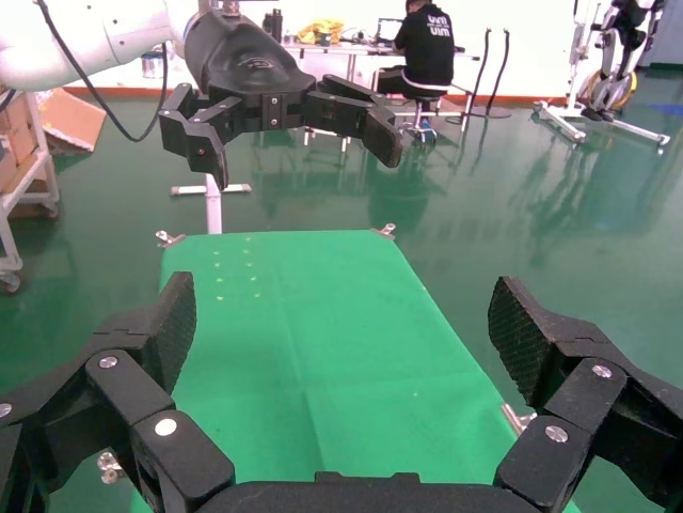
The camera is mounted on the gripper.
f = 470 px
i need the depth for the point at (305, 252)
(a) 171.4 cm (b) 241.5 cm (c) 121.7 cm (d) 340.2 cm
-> c
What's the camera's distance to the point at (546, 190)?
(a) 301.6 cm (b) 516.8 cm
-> a
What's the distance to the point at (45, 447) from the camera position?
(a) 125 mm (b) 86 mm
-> b
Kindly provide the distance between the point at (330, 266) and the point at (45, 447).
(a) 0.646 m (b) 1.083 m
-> b
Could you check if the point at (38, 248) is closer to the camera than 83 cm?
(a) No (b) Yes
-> a
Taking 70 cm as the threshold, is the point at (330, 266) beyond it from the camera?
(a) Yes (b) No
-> a
